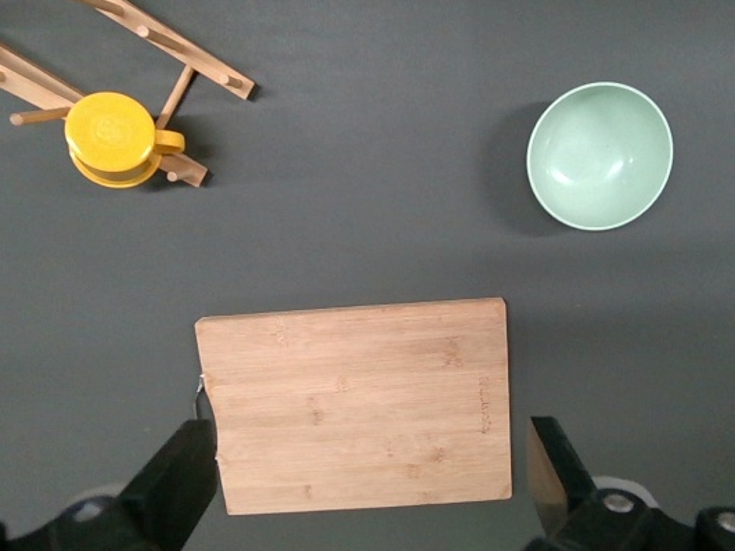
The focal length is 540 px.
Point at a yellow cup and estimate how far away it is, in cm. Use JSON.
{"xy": [118, 147], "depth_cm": 43.9}
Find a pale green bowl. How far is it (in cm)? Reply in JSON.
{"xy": [601, 146], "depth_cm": 52.7}
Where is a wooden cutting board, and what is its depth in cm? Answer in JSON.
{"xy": [367, 406], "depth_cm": 58.7}
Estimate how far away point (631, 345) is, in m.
0.585
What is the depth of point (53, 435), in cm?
61.0
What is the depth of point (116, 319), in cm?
58.1
